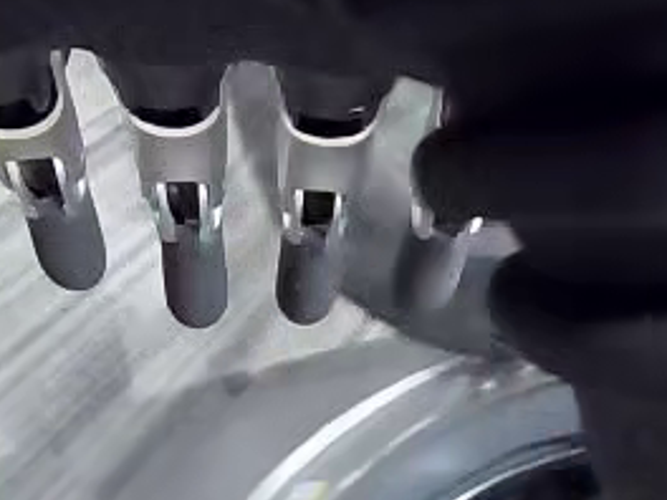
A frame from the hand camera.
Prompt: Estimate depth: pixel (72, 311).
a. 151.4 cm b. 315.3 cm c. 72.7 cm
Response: c. 72.7 cm

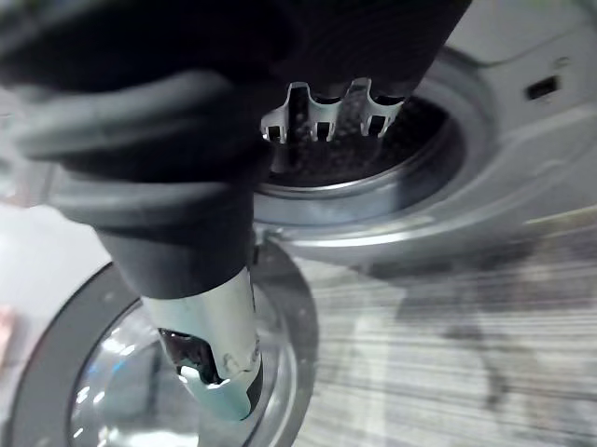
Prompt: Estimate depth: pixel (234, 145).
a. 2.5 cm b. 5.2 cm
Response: b. 5.2 cm

